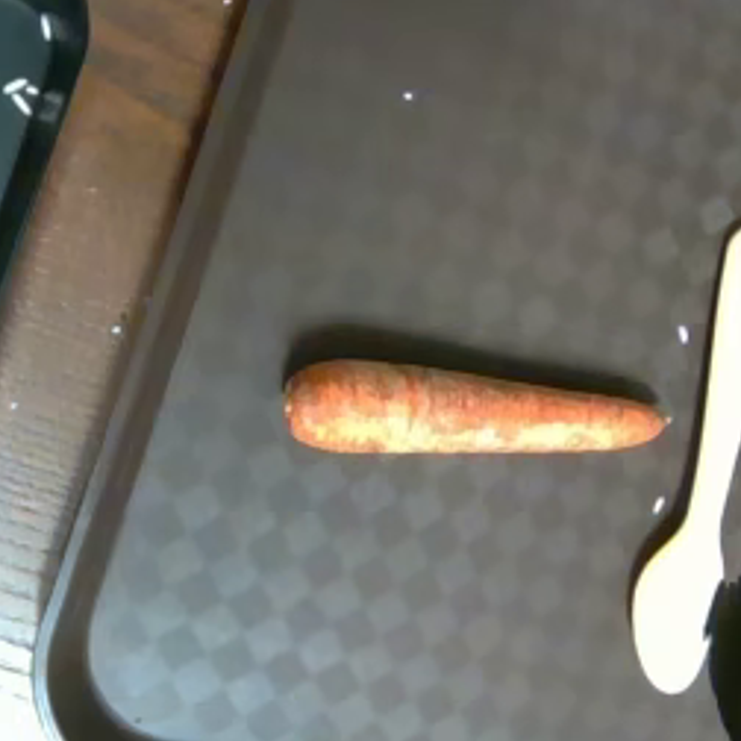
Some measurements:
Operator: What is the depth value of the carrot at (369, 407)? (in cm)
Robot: 28.3
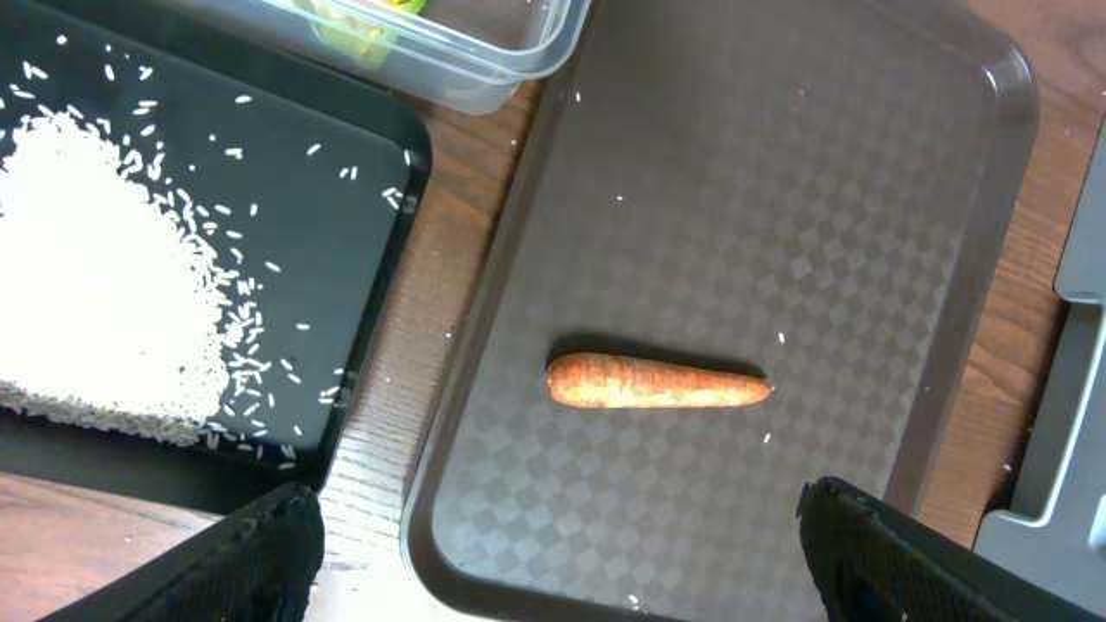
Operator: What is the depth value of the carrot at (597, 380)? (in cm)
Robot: 28.2
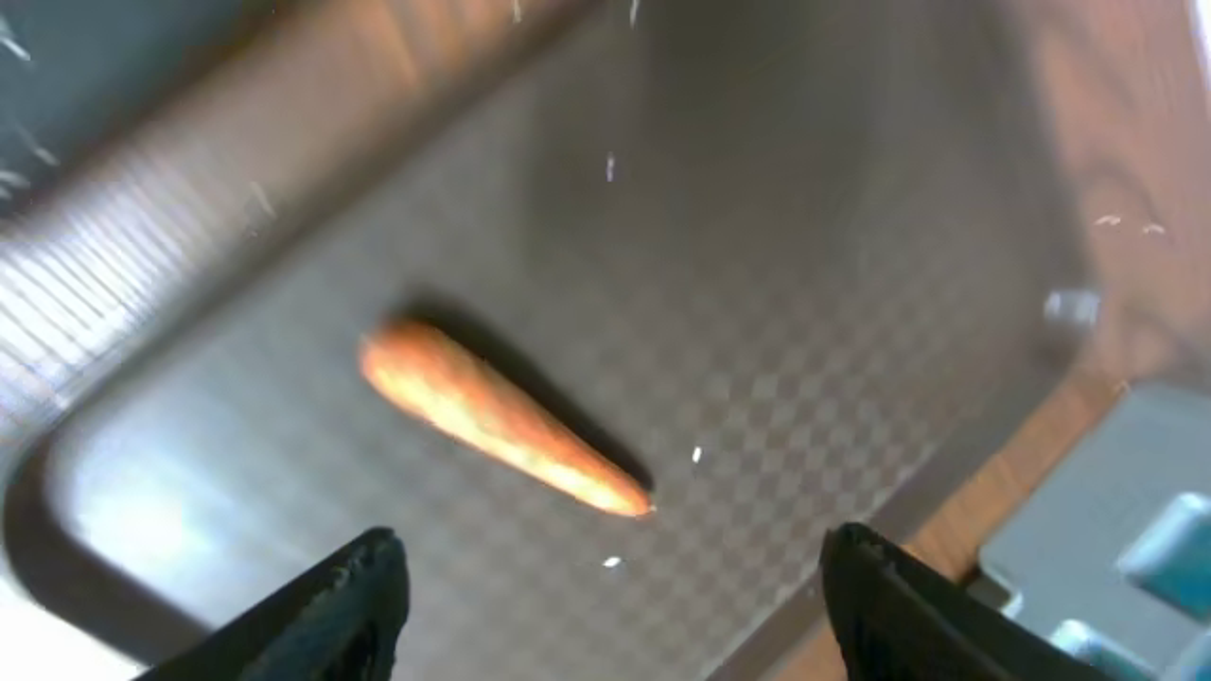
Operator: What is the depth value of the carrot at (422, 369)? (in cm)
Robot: 20.1
